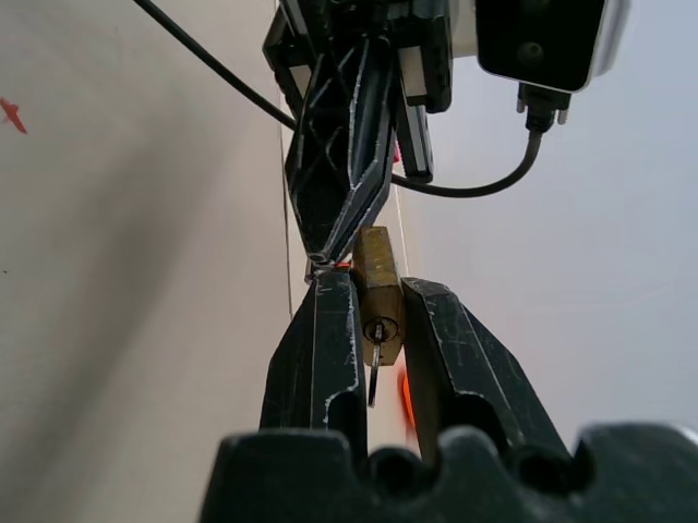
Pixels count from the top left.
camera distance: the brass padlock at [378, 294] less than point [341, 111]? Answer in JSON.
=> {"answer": true}
